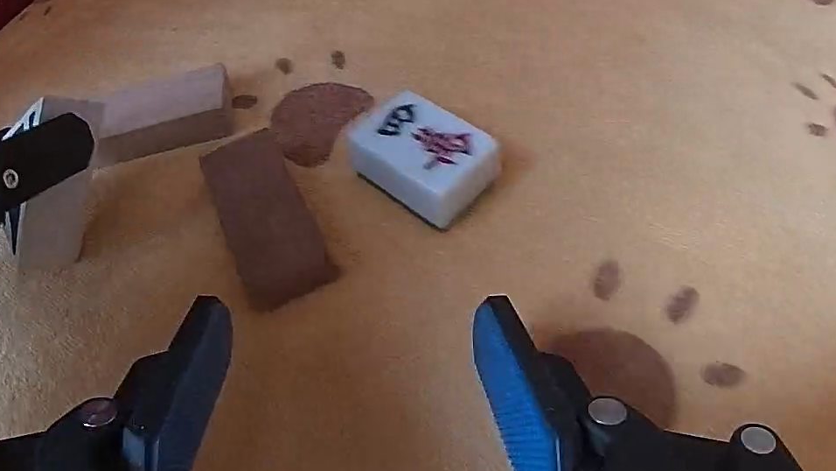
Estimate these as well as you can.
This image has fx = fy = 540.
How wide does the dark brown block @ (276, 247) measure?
2.5 centimetres.
